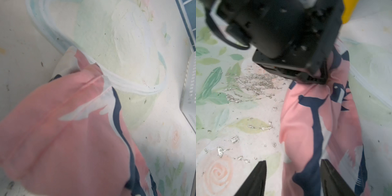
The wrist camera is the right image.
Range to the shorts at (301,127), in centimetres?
Roughly 12.9 cm
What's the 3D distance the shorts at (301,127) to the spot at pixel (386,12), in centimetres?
Roughly 44.6 cm
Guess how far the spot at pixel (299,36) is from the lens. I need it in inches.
Roughly 3.8 in
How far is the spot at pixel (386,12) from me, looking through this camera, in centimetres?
Roughly 35.3 cm
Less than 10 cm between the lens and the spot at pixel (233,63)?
No
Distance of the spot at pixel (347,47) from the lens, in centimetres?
Roughly 27.9 cm
